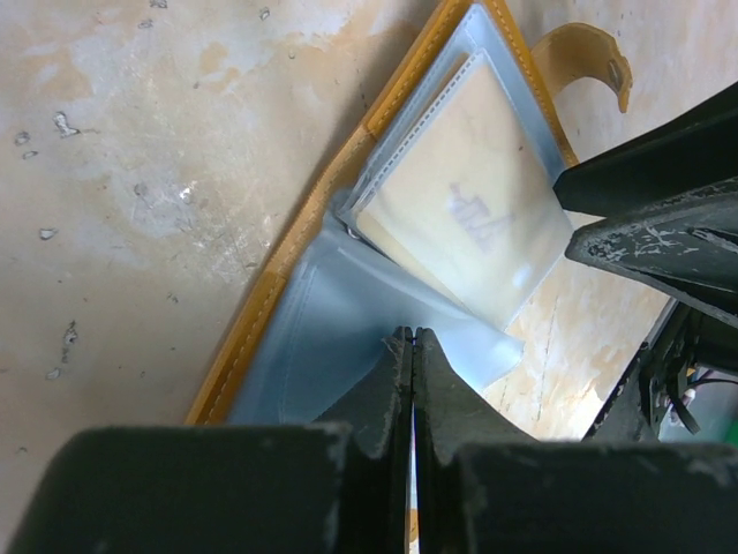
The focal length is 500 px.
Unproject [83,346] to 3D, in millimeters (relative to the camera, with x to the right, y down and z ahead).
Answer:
(-54, 13, 100)

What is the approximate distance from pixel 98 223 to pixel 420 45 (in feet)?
0.293

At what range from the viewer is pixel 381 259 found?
0.463ft

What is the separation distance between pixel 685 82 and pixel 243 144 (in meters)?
0.309

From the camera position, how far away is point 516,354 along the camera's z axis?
7.79 inches

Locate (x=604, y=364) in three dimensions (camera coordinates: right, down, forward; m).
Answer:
(0.147, 0.054, 0.298)

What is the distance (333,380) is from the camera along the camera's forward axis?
0.142m

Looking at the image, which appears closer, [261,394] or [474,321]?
[261,394]

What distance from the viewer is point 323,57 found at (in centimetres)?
12.1

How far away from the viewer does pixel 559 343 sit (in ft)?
0.806

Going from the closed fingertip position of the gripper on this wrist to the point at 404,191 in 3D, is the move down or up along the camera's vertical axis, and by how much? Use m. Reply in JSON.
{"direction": "up", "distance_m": 0.043}

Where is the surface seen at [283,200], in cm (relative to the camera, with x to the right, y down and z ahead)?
(-2.0, -1.8, 12.2)

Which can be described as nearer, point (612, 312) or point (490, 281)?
point (490, 281)

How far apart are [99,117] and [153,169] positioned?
0.041ft

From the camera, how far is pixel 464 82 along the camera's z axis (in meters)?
0.139

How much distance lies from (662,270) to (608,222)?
27 mm

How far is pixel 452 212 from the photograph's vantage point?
0.152 metres

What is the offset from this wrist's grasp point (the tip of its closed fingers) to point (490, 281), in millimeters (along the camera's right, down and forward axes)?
(30, -18, 26)

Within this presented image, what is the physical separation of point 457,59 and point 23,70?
98mm

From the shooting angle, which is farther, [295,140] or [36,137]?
[295,140]

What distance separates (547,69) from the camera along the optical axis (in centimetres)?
17.0

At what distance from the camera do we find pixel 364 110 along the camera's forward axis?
0.133 metres

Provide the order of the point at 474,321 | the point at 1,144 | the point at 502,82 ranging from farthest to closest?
1. the point at 474,321
2. the point at 502,82
3. the point at 1,144

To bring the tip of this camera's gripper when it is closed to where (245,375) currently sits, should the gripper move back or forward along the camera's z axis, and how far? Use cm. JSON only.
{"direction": "back", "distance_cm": 2.6}

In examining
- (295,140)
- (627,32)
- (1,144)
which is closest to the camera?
(1,144)

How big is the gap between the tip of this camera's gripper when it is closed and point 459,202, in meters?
0.045

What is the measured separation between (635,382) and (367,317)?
11.24 inches
